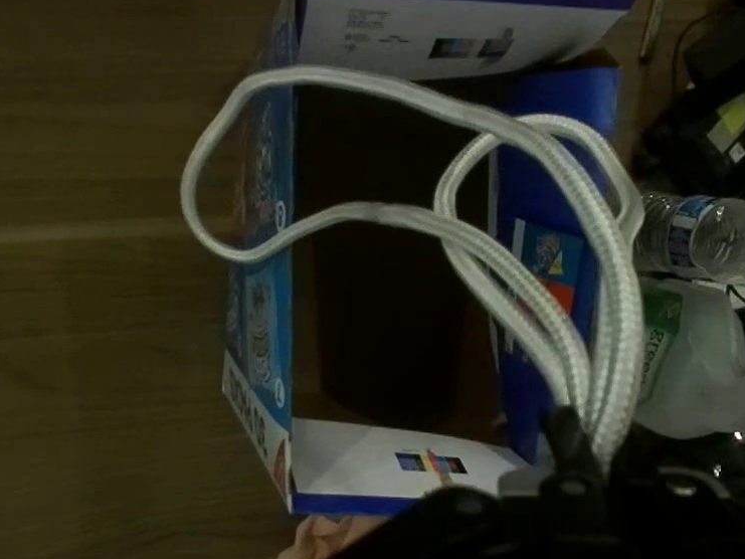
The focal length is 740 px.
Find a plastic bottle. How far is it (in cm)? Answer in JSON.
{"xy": [714, 238], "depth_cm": 52.3}
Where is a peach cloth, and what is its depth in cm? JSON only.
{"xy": [325, 535], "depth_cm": 59.4}
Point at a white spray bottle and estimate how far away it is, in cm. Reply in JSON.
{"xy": [705, 394], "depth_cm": 53.1}
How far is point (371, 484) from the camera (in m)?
0.378
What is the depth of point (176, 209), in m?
0.514
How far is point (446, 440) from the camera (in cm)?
43.8
